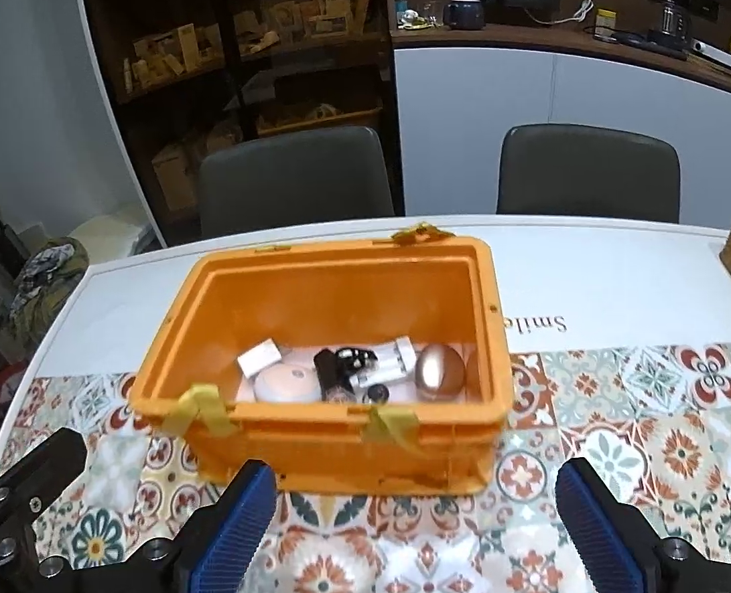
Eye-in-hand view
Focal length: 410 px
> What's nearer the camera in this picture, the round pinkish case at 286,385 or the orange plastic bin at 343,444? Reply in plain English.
In the comparison between the round pinkish case at 286,385 and the orange plastic bin at 343,444, the closer to the camera is the orange plastic bin.
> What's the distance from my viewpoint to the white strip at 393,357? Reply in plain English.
The white strip at 393,357 appears at a camera distance of 17.6 in.
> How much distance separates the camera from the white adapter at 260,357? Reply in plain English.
The white adapter at 260,357 sits 17.9 in from the camera.
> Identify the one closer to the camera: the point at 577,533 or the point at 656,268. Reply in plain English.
Between the point at 577,533 and the point at 656,268, the lens is nearest to the point at 577,533.
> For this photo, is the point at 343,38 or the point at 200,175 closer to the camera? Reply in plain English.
Of the point at 343,38 and the point at 200,175, the one in front from the camera's view is the point at 200,175.
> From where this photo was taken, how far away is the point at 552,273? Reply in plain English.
From the viewpoint of this photo, the point at 552,273 is 21.5 in away.
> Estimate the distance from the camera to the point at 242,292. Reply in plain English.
The point at 242,292 lies at roughly 17.0 in from the camera.
